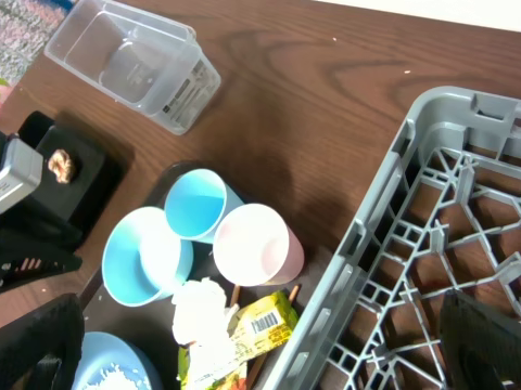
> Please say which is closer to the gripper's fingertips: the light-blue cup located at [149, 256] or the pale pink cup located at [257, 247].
the pale pink cup
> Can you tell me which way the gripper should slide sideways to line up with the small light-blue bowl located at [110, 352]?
left
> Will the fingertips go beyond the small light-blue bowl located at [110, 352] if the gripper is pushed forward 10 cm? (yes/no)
no
